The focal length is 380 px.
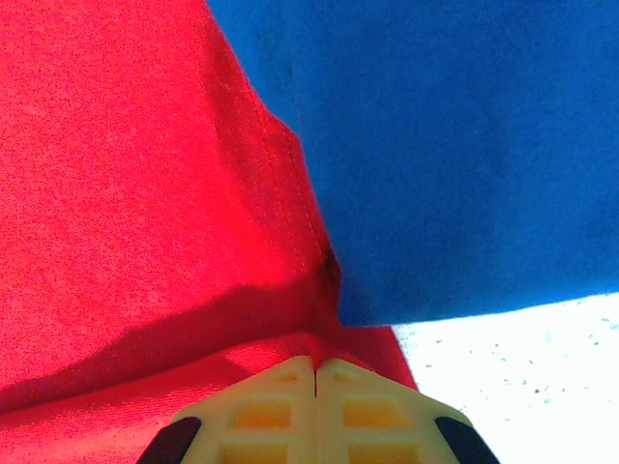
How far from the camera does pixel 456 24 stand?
2.94 inches

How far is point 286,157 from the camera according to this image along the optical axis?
117mm

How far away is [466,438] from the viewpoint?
0.057 metres

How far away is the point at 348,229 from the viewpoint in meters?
0.088

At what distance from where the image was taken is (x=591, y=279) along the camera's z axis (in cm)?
9.6

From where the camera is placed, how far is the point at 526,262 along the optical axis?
9.2 centimetres

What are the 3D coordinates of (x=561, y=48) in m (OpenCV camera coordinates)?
(0.051, -0.038, 0.076)

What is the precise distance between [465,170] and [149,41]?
101 mm

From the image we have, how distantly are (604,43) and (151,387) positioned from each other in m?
0.152

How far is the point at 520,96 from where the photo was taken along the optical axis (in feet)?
0.257

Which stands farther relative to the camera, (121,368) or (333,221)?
(121,368)

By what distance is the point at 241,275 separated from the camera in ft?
0.409

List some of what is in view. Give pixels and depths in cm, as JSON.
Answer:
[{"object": "blue shirt", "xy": [455, 145], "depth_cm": 8.1}]

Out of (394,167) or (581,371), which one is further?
(581,371)

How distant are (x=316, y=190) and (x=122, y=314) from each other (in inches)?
3.51

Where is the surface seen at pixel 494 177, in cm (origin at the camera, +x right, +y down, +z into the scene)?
(4.1, -1.3, 8.3)

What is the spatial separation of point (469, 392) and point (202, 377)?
3.47 inches

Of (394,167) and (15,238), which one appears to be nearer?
(394,167)
